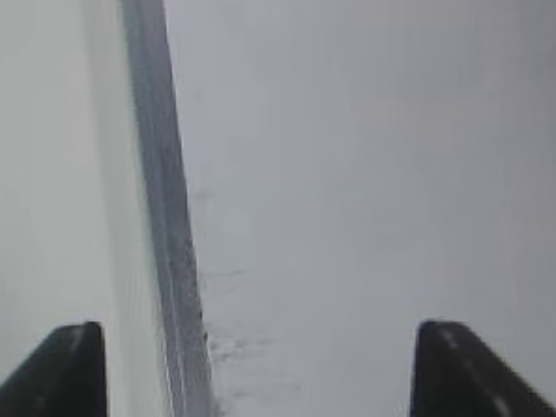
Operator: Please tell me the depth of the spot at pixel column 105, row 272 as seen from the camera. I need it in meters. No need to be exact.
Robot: 0.37m
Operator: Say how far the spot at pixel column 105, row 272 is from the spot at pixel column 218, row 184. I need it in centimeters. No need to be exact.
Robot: 6cm
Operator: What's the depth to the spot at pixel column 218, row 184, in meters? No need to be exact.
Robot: 0.37m
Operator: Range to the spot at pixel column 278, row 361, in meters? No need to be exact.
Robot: 0.37m
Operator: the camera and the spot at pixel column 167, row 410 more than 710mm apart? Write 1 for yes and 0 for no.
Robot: 0
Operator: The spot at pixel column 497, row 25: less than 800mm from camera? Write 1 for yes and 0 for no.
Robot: 1
